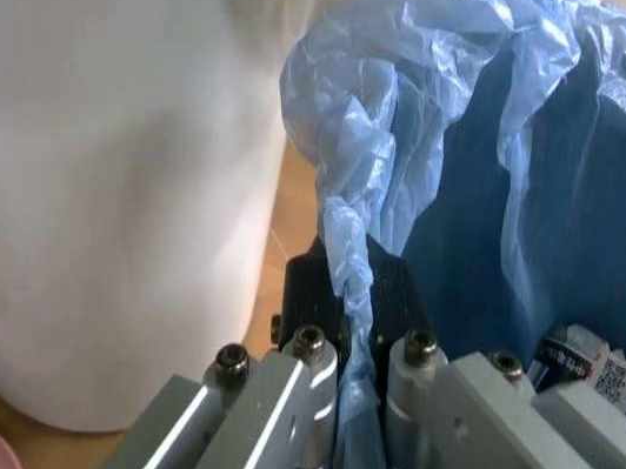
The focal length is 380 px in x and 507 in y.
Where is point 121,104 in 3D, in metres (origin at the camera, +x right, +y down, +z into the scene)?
(-0.113, -0.058, 0.226)

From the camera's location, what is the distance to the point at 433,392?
0.084 metres

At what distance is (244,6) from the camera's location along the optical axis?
237mm

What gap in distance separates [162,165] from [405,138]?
0.602 feet

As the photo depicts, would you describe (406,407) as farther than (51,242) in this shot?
No

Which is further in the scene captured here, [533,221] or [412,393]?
[533,221]

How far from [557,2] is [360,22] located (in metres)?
0.082

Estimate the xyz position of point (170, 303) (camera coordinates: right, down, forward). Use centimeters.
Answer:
(-12.6, 4.6, 33.6)

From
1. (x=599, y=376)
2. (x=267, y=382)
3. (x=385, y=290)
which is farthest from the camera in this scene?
(x=599, y=376)

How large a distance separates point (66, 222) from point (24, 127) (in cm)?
5.7

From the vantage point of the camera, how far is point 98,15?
7.75 inches

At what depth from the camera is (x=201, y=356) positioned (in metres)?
0.409

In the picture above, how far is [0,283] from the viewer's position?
283 mm

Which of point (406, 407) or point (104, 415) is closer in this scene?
point (406, 407)

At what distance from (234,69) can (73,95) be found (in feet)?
0.314

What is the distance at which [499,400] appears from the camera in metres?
0.071

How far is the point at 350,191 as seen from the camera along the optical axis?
4.45 inches

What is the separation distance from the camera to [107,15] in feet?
0.651

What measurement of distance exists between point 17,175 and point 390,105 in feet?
0.768

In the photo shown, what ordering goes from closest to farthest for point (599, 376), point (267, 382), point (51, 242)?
point (267, 382)
point (599, 376)
point (51, 242)

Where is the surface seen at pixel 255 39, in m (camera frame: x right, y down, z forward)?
(-0.038, -0.098, 0.257)

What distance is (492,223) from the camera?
0.676 ft

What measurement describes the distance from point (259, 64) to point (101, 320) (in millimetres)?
205
